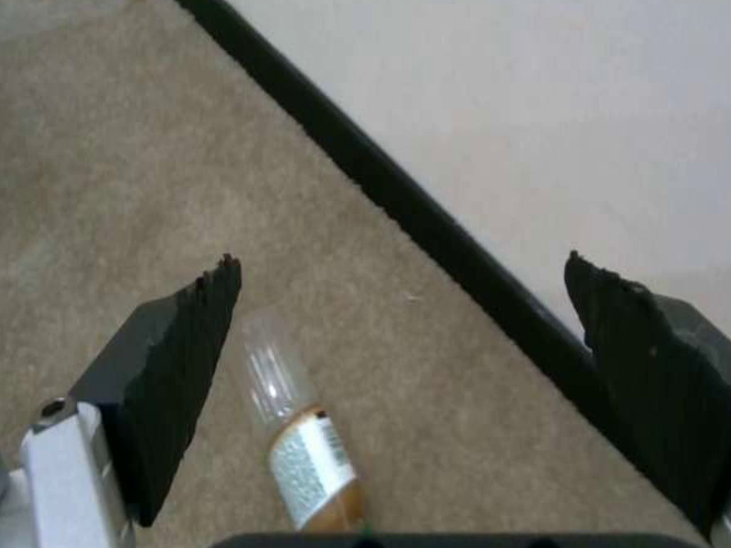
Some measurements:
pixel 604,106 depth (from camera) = 27.8 centimeters
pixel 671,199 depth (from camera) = 27.5 centimeters
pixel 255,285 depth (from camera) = 37.8 centimeters
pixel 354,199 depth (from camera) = 45.5 centimeters
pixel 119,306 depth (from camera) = 33.8 centimeters
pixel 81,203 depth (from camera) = 37.3 centimeters
